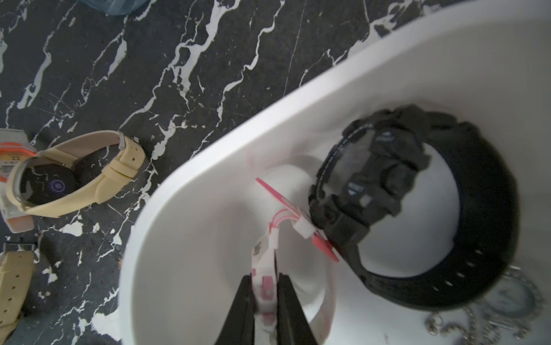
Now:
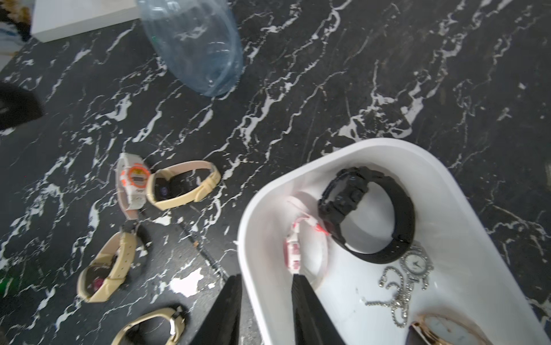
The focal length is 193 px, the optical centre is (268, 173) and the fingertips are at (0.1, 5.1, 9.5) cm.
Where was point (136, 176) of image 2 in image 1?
[7, 165]
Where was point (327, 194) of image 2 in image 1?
[327, 175]
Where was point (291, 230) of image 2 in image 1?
[265, 237]
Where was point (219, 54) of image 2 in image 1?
out of view
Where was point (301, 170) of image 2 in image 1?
[256, 124]
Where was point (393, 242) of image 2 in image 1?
[458, 252]
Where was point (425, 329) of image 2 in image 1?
out of view
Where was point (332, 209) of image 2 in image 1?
[338, 214]
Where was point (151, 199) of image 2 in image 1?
[17, 203]
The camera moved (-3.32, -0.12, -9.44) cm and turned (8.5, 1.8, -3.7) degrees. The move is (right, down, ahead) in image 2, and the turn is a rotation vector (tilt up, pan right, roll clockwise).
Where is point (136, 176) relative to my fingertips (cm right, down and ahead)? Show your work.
Match in image 1: (7, 165)
Lens distortion: small
With the camera's turn undone = (7, 165) rotated by (-8.5, -1.8, 3.7) degrees = (-10, 176)
Parallax in x = -10 - 136 = -146 px
Pixels from centre = -10 - 268 = -278 px
Depth = (focal length · move right - pixels from centre · move ahead) / parallax = (193 · (-3.32) - (-278) · (-9.44)) / (-146) = (-640.76 - 2624.32) / (-146) = -3265.08 / (-146) = 22.4 cm
Right of the camera = (x - centre x) · depth / focal length = (136 - 268) · 22.4 / 193 = -15.3 cm
Down from the camera = (y - centre y) · depth / focal length = (176 - 173) · 22.4 / 193 = 0.3 cm
Offset = (right, down, depth) - fingertips = (-15.3, 0.3, 22.4) - (0.1, 5.1, 9.5) = (-15.4, -4.8, 12.9) cm
Between the fingers? no
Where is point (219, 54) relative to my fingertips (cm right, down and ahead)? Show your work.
Match in image 1: out of view, so can't triangulate
Depth by eye ≈ 19.6 cm
Right of the camera ≈ -5.0 cm
Down from the camera ≈ -11.3 cm
Offset = (right, down, depth) - fingertips = (-5.0, -11.3, 19.6) - (0.1, 5.1, 9.5) = (-5.1, -16.4, 10.1) cm
Between the fingers? no
